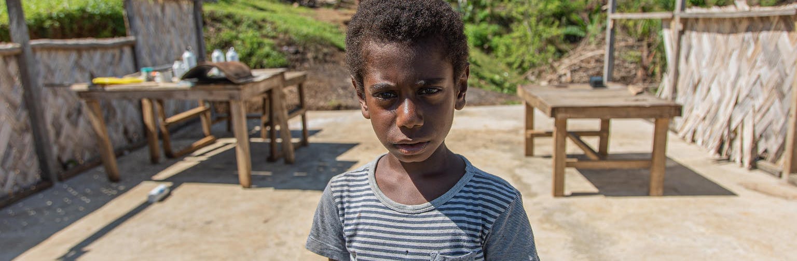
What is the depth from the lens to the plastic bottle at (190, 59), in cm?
528.1
